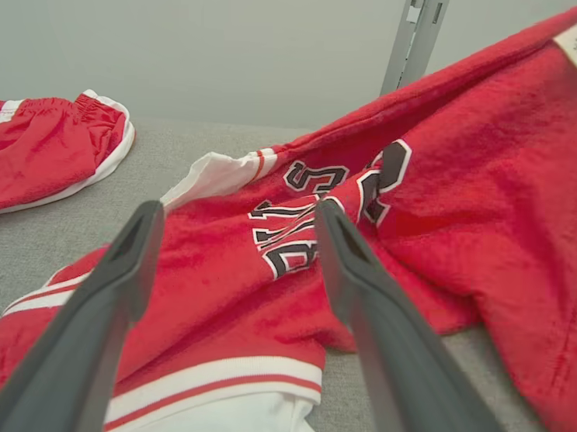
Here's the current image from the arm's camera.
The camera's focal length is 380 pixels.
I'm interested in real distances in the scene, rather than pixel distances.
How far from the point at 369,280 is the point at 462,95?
23.1 centimeters.
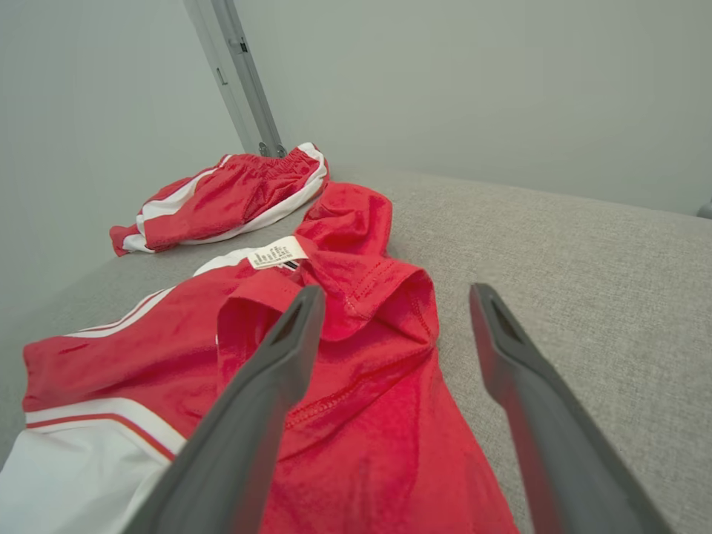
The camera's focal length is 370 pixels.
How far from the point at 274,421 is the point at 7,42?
80.7 centimeters.
